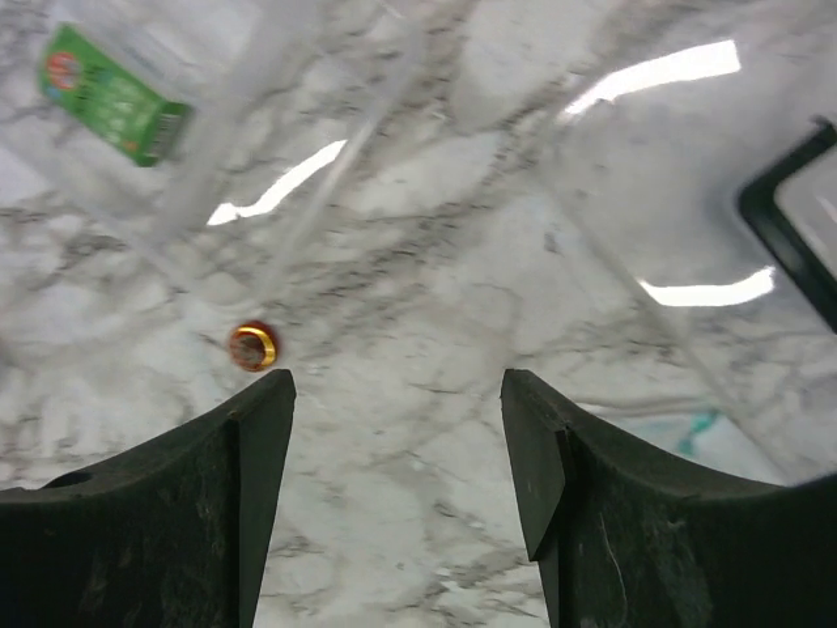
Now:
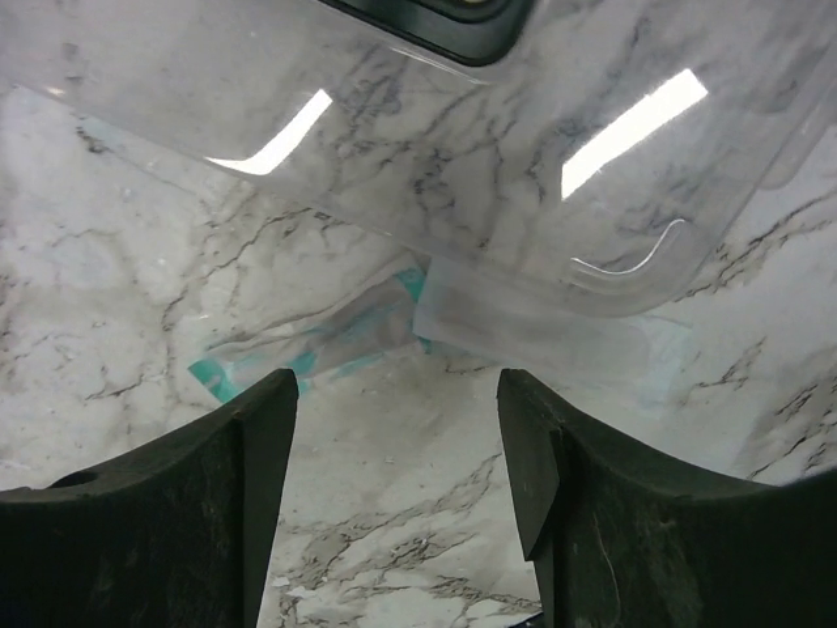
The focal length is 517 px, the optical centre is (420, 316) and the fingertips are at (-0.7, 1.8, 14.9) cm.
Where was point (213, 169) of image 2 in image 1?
[619, 295]
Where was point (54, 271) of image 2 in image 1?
[459, 299]
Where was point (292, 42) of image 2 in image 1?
[718, 255]
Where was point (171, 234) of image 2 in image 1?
[557, 317]
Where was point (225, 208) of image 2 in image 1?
[605, 319]
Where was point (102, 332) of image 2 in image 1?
[459, 350]
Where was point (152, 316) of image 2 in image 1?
[503, 356]
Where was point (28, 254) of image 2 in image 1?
[452, 281]
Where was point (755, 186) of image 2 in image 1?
out of view
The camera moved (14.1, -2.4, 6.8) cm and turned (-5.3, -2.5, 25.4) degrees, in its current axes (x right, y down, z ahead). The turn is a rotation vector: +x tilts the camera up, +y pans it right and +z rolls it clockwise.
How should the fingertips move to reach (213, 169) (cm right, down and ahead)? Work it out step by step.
Match in image 1: (619, 295)
Lens distortion: small
Without the rotation = (619, 295) rotated by (5.3, 2.5, -25.4) degrees = (608, 156)
Shift in x = 608 - 213 = 395 px
Pixels from centre = 608 - 420 = 188 px
Depth = (focal length * move right - pixels from centre * move ahead) / shift = (517 * 14.1 - 188 * 6.8) / 395 = (7289.7 - 1278.4) / 395 = 6011.3 / 395 = 15.2 cm
Right of the camera = (x - centre x) * depth / focal length = (213 - 420) * 15.2 / 517 = -6.1 cm
Down from the camera = (y - centre y) * depth / focal length = (169 - 316) * 15.2 / 517 = -4.3 cm
Offset = (right, down, depth) - fingertips = (-6.1, -4.3, 15.2) - (-0.7, 1.8, 14.9) = (-5.4, -6.1, 0.3) cm
If I closed now, would that point be between the fingertips? no
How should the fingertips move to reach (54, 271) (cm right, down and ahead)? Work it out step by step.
Match in image 1: (459, 299)
Lens distortion: small
Without the rotation = (459, 299) rotated by (5.3, 2.5, -25.4) degrees = (460, 232)
Shift in x = 460 - 54 = 406 px
Pixels from centre = 460 - 420 = 40 px
Depth = (focal length * move right - pixels from centre * move ahead) / shift = (517 * 14.1 - 40 * 6.8) / 406 = (7289.7 - 272) / 406 = 7017.7 / 406 = 17.3 cm
Right of the camera: about -12.5 cm
Down from the camera: about -1.5 cm
Offset = (right, down, depth) - fingertips = (-12.5, -1.5, 17.3) - (-0.7, 1.8, 14.9) = (-11.8, -3.3, 2.4) cm
If I closed now, would that point be between the fingertips? no
